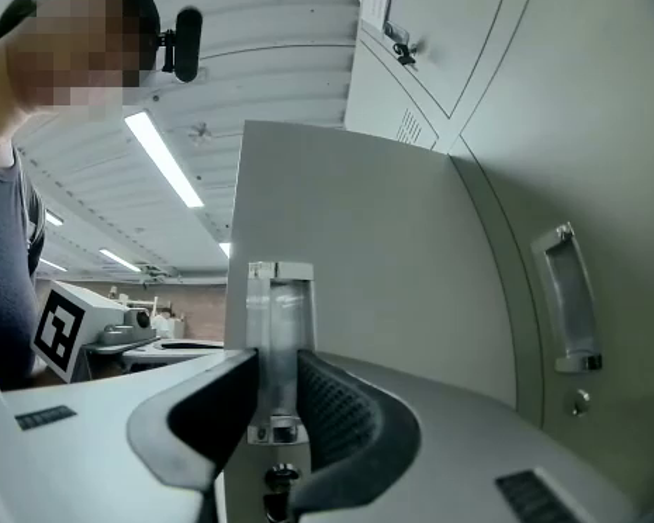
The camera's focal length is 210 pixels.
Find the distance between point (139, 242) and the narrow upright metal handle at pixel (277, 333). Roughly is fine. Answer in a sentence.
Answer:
Measured in 3D, the distance from point (139, 242) to the narrow upright metal handle at pixel (277, 333) is 15 ft.
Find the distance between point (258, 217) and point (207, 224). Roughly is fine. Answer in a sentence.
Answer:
Measured in 3D, the distance from point (258, 217) to point (207, 224) is 11 ft.
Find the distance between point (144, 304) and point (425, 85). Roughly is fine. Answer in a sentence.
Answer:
Measured in 3D, the distance from point (144, 304) to point (425, 85) is 19 ft.
